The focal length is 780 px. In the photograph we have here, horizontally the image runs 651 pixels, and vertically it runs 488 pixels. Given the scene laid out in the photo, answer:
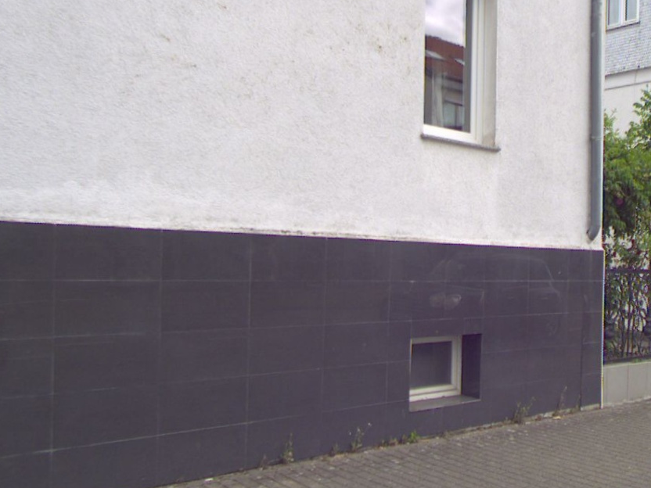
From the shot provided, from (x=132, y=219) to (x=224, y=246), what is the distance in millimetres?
583

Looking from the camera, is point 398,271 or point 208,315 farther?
point 398,271

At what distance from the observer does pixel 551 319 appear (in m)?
7.03

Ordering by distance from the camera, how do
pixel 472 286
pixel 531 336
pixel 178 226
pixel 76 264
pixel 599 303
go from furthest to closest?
pixel 599 303
pixel 531 336
pixel 472 286
pixel 178 226
pixel 76 264

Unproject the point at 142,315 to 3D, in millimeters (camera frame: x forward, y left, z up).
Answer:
(4729, 1048, -407)

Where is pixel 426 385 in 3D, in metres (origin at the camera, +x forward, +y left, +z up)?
(6.45, -0.86, -1.15)

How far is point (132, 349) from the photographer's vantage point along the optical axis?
4.68 metres

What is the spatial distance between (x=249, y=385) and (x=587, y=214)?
4.00m

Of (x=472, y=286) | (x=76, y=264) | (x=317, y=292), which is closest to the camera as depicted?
(x=76, y=264)

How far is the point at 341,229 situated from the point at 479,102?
1.97 metres

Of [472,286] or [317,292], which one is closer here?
[317,292]

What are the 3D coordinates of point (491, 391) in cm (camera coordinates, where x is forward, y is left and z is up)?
(652, -143, -122)

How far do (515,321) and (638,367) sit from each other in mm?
2250

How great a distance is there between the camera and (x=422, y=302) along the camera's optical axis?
6027 mm

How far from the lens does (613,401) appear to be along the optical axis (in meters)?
7.69

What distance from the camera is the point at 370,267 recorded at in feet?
18.8

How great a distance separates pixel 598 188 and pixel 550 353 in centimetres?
164

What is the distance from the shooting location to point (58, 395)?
4.45m

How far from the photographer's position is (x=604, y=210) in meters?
7.54

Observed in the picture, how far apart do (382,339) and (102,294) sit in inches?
82.4

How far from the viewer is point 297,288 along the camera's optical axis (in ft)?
17.5

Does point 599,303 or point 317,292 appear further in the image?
point 599,303

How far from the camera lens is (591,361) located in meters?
7.35
